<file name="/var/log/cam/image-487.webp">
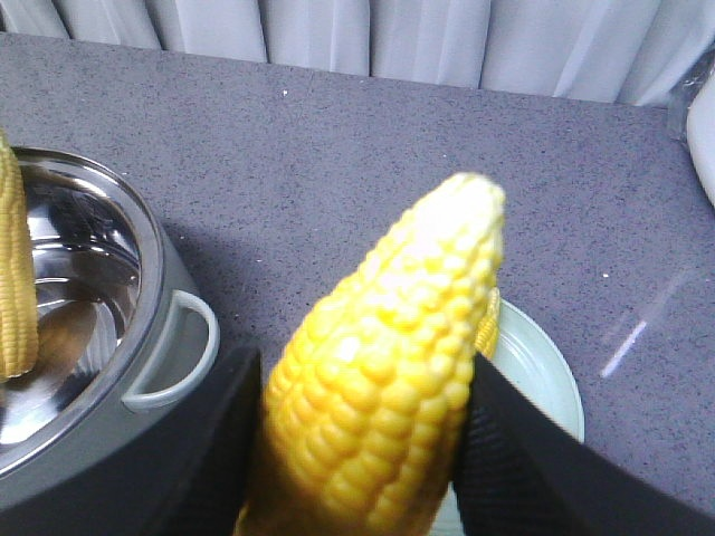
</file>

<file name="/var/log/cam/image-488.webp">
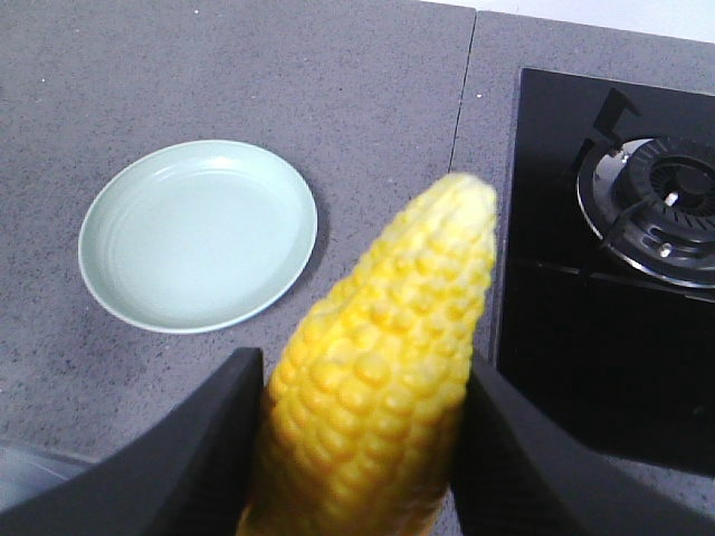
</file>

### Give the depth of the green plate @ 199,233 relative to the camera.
19.2 inches

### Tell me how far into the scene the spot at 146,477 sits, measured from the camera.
2.8 inches

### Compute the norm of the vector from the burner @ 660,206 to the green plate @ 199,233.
15.7 inches

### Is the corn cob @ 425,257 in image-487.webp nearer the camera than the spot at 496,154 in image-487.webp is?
yes

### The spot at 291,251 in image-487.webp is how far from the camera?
20.0 inches

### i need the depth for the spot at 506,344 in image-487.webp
17.9 inches

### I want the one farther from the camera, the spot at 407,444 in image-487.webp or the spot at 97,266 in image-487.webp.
the spot at 97,266 in image-487.webp

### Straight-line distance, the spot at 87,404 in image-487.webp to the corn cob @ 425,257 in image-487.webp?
10.5 inches

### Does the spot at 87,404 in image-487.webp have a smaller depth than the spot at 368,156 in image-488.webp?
yes

